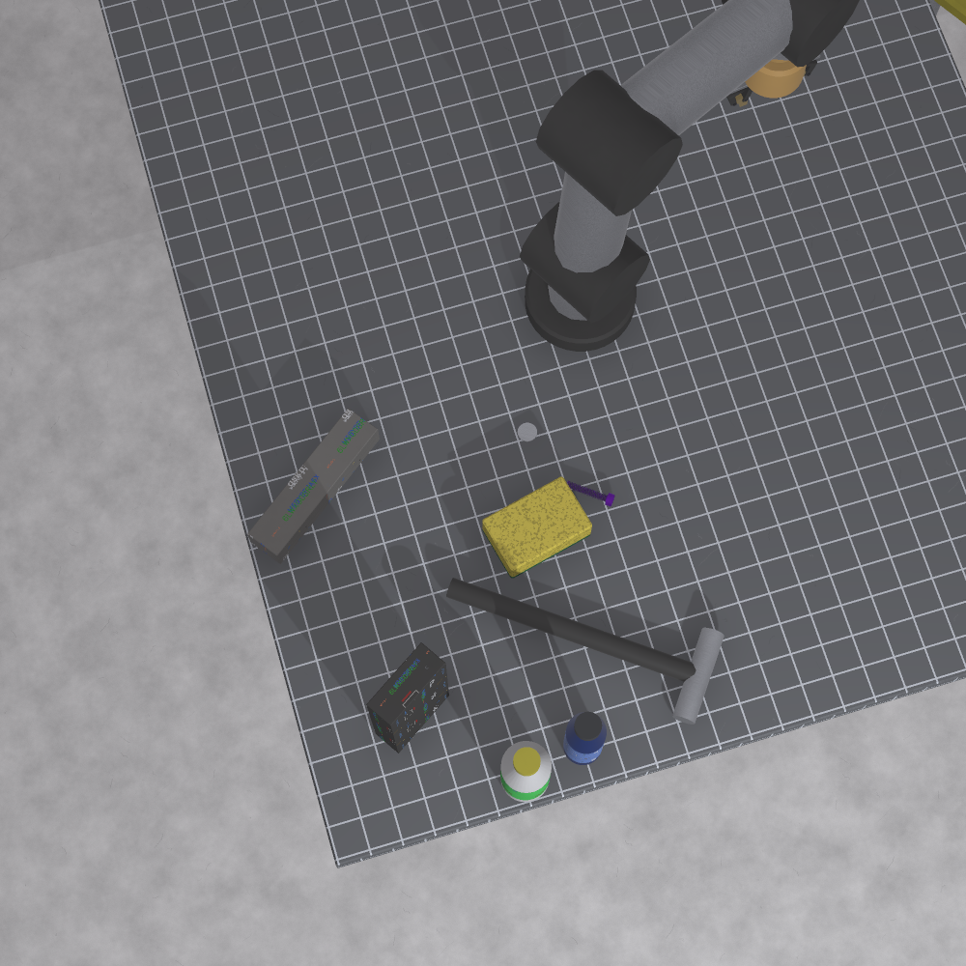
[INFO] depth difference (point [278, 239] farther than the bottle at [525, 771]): 0.32m
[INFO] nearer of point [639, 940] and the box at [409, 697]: the box at [409, 697]
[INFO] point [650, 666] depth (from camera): 2.24m
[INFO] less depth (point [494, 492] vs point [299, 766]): point [494, 492]
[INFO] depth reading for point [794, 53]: 2.12m
